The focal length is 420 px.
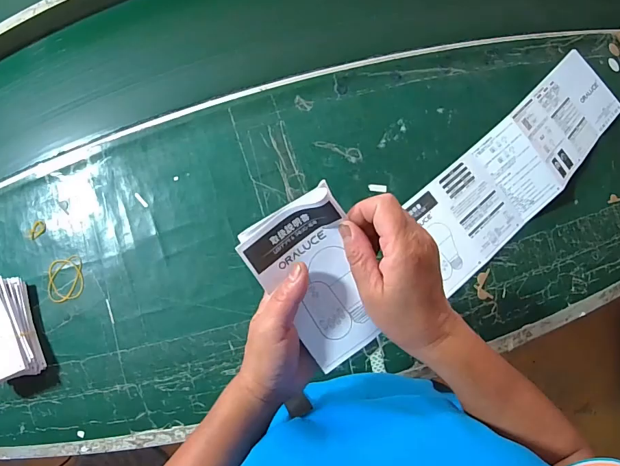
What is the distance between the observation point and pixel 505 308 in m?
0.507

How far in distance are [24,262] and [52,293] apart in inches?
2.68

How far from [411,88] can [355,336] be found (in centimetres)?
37.7

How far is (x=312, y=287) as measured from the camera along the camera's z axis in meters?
0.310

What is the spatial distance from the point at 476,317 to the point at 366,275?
11.24 inches

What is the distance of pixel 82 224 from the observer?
0.511 meters

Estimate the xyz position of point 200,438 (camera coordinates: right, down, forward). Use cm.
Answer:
(-8.5, 16.6, 30.2)

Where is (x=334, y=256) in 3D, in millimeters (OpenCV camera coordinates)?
(18, 17, 312)

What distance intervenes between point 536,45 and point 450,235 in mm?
376

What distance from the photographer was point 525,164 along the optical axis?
0.516m

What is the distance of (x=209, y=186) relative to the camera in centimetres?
52.2

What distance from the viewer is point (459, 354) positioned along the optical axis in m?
0.292

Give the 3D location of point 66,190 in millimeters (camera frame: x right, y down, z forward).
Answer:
(-339, -63, 517)

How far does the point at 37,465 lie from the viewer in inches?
45.97

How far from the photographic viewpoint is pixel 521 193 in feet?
1.717

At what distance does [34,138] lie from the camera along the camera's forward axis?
1.776 feet

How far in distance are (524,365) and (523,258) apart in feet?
3.480
